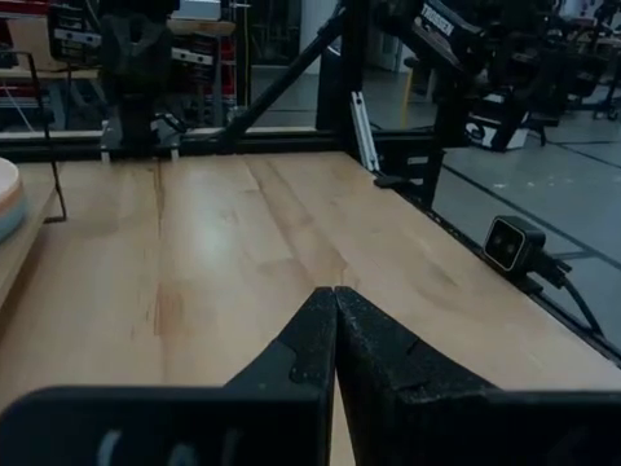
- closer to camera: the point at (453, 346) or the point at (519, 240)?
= point at (453, 346)
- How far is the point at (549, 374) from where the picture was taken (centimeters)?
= 31.8
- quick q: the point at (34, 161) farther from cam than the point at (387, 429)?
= yes
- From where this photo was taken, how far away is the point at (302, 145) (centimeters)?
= 79.9
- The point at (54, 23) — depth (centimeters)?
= 46.2
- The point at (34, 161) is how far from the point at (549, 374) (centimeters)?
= 74.4
